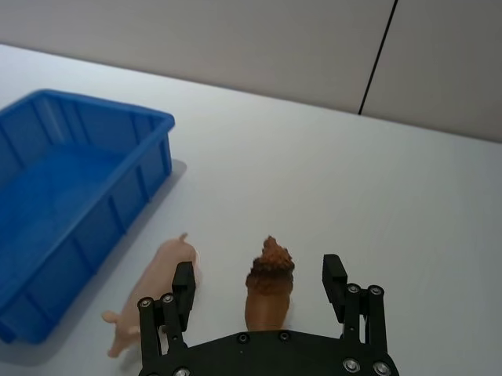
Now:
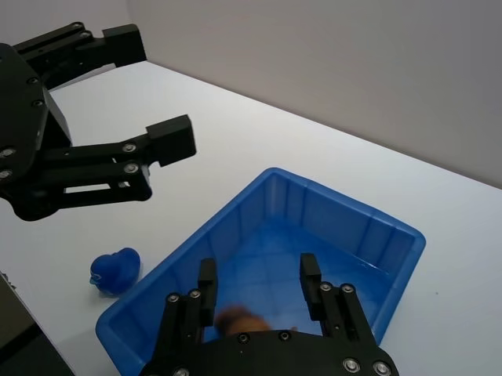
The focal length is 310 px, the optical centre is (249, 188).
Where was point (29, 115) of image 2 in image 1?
out of view
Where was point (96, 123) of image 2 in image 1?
out of view
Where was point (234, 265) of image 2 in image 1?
[15, 187]
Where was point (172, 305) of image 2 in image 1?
on the gripper
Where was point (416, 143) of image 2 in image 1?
[206, 71]
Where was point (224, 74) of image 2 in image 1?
[19, 34]
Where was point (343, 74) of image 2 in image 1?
[128, 15]
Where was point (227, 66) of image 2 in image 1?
[18, 24]
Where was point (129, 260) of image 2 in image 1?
out of view
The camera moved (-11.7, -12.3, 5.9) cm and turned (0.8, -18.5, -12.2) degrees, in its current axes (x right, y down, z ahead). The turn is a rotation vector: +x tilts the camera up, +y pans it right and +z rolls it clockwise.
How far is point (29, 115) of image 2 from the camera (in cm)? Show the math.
Match in image 1: out of view, so can't triangulate
Estimated depth ≈ 12.3 cm
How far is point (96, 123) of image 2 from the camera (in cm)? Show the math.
Match in image 1: out of view, so can't triangulate
Estimated depth ≈ 58.4 cm
